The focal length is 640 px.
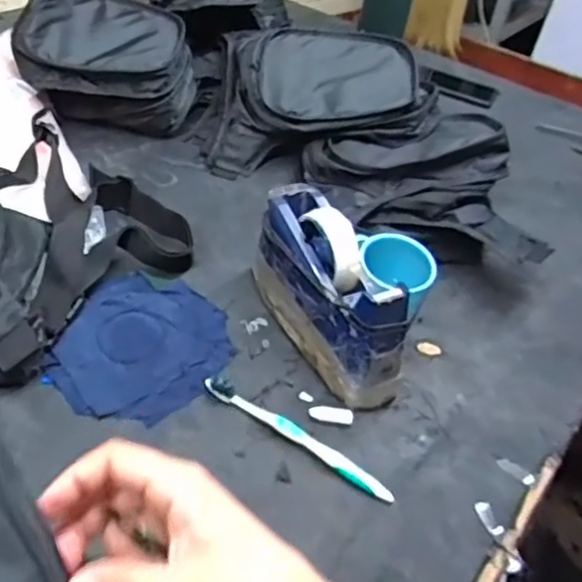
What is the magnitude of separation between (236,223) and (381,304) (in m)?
0.280

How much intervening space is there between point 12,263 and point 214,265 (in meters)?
0.222

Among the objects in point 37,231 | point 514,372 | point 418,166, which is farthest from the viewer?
point 418,166

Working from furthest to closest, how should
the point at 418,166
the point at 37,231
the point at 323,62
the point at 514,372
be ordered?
1. the point at 323,62
2. the point at 418,166
3. the point at 514,372
4. the point at 37,231

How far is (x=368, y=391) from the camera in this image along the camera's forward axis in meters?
0.628

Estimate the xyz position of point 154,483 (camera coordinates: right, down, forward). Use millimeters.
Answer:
(-64, 86, 310)

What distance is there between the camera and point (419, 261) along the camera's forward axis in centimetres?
68.4

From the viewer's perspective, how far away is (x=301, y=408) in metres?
0.622

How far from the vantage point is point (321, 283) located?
62.6 cm

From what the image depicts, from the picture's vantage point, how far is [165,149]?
0.910m

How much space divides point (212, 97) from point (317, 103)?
0.660 ft

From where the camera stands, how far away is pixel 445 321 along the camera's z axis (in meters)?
0.739

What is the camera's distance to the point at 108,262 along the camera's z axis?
0.667 m

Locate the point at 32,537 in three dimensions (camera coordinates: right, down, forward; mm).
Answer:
(-107, 99, 276)

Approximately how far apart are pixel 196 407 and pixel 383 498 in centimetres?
17.2

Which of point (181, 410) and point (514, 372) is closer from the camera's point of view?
point (181, 410)

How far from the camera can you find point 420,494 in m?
0.580

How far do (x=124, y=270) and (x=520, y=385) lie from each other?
1.384 feet

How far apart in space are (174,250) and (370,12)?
668 mm

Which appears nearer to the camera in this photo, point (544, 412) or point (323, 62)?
point (544, 412)

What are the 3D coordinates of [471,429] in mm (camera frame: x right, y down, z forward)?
(159, 118, 643)

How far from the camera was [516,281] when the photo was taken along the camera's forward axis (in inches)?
30.98
